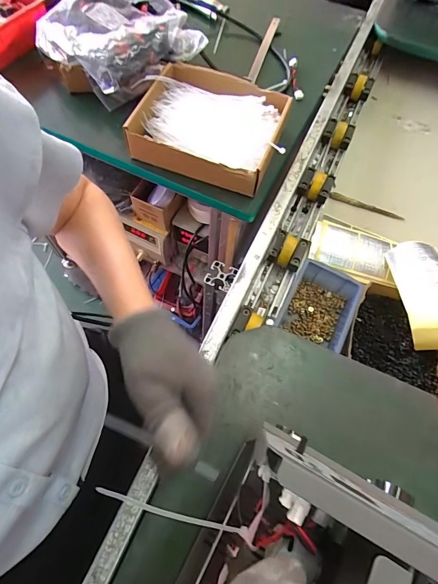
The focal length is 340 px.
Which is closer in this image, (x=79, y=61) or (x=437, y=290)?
(x=437, y=290)

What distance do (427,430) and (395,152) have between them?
0.667 meters

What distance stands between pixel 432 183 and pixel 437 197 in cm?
3.5

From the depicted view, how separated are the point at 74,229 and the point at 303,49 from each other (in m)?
0.677

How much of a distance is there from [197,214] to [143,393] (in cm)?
54.8

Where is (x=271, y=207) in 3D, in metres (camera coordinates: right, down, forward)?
(0.081, -0.129, 0.514)

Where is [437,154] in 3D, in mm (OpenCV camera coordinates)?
(496, -310, 764)

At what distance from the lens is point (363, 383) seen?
0.394 m

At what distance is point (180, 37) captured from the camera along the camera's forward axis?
56.8 cm

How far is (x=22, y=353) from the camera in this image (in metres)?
0.225

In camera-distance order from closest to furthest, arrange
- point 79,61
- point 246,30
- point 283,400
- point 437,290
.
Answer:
point 283,400, point 437,290, point 79,61, point 246,30

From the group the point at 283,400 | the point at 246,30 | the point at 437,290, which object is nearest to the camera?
the point at 283,400

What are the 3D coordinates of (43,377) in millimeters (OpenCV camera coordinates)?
(-120, 59, 231)

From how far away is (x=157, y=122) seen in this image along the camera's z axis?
0.525 meters

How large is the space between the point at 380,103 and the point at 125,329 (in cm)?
85.1

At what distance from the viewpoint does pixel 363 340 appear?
0.490 meters

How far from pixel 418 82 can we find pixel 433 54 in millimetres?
55

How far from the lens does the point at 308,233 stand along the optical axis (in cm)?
56.2

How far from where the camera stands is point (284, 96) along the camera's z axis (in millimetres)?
548

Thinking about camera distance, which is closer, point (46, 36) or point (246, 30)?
point (46, 36)

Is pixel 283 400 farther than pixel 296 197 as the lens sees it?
No

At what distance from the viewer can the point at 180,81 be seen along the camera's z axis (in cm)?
55.8

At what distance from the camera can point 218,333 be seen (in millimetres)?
423
